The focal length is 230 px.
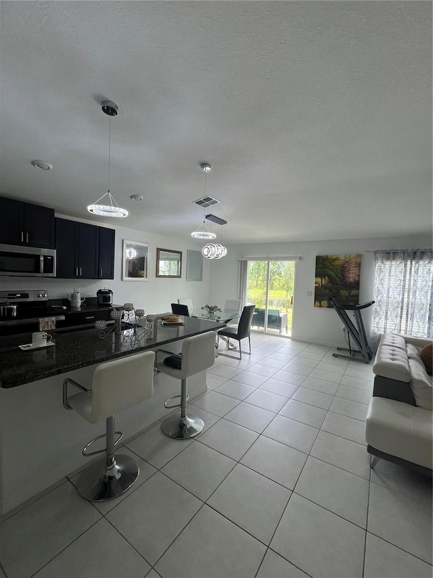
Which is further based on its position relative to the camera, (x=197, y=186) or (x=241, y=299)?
(x=241, y=299)

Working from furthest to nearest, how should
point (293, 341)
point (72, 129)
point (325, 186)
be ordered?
1. point (293, 341)
2. point (325, 186)
3. point (72, 129)

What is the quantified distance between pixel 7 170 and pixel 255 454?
11.7 ft

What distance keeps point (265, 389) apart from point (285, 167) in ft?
8.89

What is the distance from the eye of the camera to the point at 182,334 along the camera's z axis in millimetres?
2189

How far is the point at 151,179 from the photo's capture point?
2510mm

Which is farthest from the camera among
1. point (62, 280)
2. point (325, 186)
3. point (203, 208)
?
point (62, 280)

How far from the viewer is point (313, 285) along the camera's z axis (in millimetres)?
5758

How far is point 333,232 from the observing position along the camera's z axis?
4727mm

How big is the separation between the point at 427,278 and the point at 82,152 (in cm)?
574

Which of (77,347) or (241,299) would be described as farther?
(241,299)

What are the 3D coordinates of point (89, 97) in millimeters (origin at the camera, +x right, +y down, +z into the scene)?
(-745, -1120, 1371)

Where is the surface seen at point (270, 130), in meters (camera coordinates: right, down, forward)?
(0.37, -1.09, 1.61)

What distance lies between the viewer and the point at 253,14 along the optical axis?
2.97 feet

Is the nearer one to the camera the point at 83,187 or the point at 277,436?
the point at 277,436

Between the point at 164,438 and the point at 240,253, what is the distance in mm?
5476

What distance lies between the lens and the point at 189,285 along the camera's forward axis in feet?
22.1

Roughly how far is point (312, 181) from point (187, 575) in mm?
3037

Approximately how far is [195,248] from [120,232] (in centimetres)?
240

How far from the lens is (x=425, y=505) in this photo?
1.59 m

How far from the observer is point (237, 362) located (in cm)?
423

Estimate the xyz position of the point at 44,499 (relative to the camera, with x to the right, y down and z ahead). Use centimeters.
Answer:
(-113, 137, 153)

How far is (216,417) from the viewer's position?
2514mm
